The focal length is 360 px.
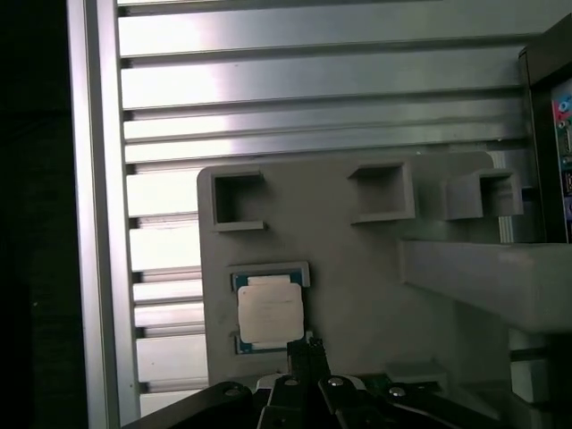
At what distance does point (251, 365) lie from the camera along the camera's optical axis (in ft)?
0.812

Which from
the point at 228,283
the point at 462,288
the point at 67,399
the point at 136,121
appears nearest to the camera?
the point at 462,288

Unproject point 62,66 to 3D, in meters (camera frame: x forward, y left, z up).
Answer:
(1.084, 0.686, 0.468)

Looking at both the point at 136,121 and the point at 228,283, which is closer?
the point at 228,283

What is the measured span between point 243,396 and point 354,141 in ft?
0.678

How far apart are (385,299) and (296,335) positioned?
70mm

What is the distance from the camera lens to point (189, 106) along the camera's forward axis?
0.264 metres

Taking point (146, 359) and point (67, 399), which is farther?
point (67, 399)

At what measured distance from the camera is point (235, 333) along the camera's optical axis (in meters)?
0.243

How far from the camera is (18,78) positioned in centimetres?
107.9

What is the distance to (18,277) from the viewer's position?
1.073m

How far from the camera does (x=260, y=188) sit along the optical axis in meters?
0.256

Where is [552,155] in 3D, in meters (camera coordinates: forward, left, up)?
(0.248, -0.190, 0.045)

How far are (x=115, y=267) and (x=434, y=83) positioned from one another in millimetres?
275

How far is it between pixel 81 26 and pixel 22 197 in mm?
1053

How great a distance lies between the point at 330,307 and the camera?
0.830 feet

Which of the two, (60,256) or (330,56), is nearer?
(330,56)

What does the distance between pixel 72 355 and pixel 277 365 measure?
3.558 feet

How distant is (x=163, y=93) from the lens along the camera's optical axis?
26.3cm

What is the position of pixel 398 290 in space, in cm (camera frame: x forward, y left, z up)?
(25.5, -8.2, -5.2)

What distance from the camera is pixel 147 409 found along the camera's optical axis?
0.830 ft

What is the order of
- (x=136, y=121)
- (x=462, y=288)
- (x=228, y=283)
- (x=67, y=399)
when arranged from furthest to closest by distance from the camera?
(x=67, y=399), (x=136, y=121), (x=228, y=283), (x=462, y=288)

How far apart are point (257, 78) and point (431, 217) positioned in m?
0.164
